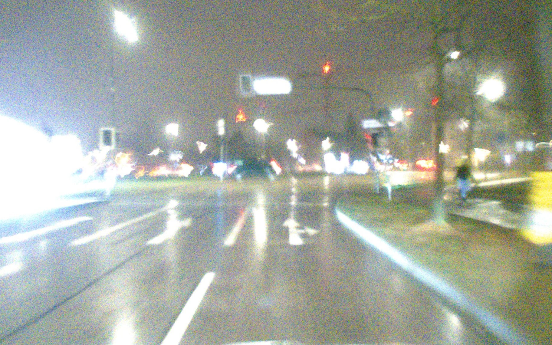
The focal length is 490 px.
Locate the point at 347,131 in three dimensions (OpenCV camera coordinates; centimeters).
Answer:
(385, -209, 2621)

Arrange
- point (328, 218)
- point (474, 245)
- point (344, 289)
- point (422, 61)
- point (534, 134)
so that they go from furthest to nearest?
1. point (534, 134)
2. point (328, 218)
3. point (422, 61)
4. point (474, 245)
5. point (344, 289)

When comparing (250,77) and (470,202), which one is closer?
(470,202)

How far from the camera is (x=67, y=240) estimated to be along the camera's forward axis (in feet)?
33.9

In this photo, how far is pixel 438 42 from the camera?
1014cm

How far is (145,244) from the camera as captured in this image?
9.87m

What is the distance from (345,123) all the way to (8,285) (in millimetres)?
21533

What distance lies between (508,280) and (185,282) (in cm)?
415

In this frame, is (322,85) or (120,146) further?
(322,85)

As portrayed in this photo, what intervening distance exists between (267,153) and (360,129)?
5.14 meters

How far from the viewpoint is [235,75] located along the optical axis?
25843 millimetres

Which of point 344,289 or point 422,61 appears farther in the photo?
point 422,61

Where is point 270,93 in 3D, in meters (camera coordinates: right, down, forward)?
(-0.28, -4.04, 26.10)

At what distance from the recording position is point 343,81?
85.1ft

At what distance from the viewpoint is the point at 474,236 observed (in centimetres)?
951

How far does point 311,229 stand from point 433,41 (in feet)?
16.7

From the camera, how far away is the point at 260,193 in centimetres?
2670

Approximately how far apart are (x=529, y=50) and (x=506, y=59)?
3.40 m

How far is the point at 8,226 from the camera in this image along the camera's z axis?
500 inches

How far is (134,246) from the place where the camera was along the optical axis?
953cm

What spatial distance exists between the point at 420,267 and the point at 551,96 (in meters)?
12.8

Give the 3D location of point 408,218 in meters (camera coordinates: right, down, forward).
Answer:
(3.43, 1.14, 12.59)

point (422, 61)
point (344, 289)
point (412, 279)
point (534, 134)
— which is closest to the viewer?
point (344, 289)
